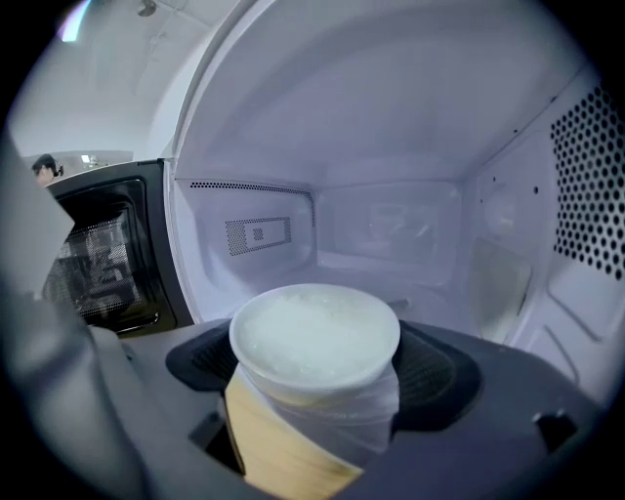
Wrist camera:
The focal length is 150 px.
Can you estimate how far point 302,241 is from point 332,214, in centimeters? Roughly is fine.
9
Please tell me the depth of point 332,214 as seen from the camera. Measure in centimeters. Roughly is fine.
32
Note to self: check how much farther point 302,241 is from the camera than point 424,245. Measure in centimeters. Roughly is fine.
12
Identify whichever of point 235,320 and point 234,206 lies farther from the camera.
point 234,206
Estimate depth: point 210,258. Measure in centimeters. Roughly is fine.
18
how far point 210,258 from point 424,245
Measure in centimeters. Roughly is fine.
34
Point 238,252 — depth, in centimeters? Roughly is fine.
23
